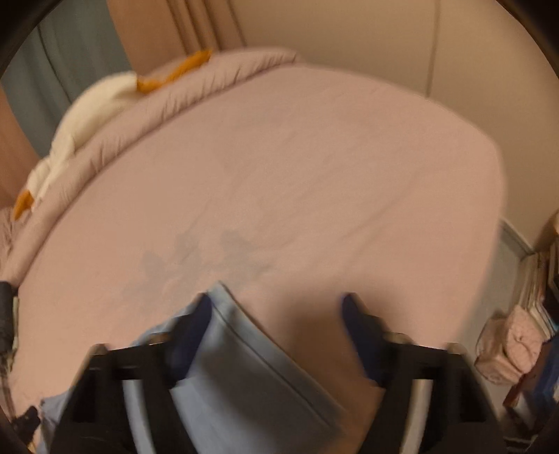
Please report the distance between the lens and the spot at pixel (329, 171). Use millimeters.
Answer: Around 223 mm.
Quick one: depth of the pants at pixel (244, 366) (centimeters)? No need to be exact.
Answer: Around 14 cm.
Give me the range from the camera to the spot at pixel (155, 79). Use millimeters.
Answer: Around 486 mm.
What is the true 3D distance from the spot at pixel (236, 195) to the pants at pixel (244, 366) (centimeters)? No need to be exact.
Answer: Around 17 cm.
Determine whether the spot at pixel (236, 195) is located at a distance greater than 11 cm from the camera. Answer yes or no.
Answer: Yes.
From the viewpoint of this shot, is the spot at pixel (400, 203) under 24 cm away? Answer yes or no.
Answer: Yes.
